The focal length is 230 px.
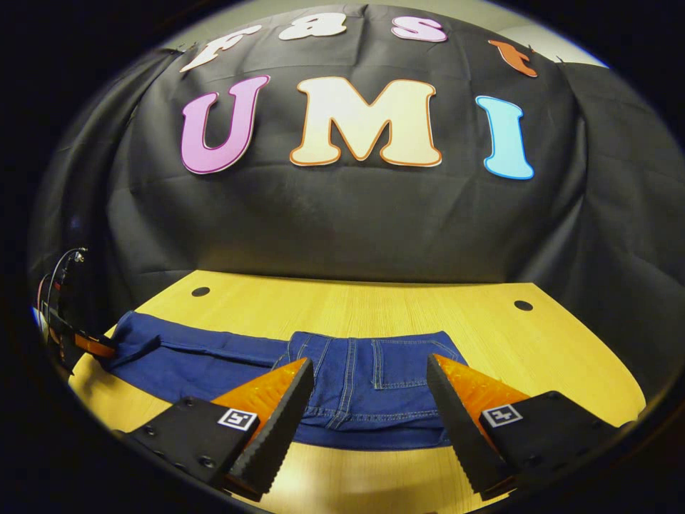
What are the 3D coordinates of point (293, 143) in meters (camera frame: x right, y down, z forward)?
(-0.125, -0.306, 0.478)

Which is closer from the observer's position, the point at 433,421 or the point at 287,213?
the point at 433,421

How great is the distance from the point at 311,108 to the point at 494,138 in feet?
1.590

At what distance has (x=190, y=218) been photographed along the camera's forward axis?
0.561 metres

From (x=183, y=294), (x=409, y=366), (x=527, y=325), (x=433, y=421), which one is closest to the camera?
(x=433, y=421)

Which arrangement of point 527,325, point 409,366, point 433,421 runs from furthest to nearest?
point 527,325 → point 409,366 → point 433,421

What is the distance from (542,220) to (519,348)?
0.477m

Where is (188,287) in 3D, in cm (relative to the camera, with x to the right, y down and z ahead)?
(-47.7, 9.9, 57.9)

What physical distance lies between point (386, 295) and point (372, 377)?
320mm

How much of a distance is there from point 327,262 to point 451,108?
0.590 metres

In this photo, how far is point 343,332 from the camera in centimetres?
42.4

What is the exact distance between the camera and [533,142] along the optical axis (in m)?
0.408

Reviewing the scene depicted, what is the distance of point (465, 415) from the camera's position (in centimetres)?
6.3

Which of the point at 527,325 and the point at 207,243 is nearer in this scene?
the point at 527,325

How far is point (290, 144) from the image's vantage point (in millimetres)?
479

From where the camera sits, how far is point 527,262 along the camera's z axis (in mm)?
558

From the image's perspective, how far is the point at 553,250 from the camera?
0.533 m

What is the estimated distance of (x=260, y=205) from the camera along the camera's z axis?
0.543 m

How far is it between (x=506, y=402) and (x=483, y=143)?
641mm

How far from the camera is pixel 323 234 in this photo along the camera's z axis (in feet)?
1.881

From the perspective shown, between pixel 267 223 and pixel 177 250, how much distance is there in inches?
14.53

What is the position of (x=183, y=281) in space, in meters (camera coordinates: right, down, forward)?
(-0.528, 0.085, 0.613)
